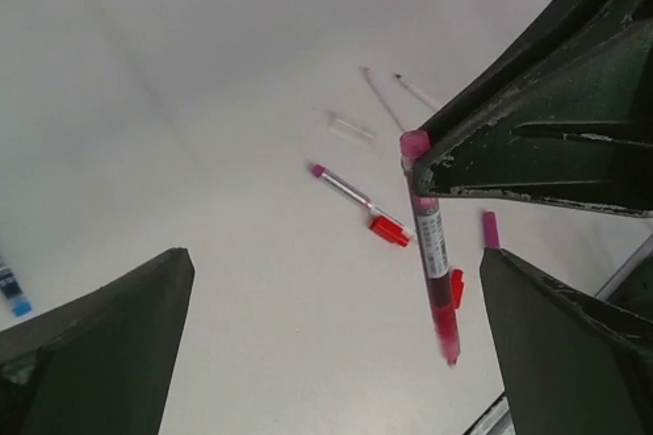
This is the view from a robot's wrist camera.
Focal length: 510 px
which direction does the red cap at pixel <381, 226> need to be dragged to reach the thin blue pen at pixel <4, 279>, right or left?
Left.

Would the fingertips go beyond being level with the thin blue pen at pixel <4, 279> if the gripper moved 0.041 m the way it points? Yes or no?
No.

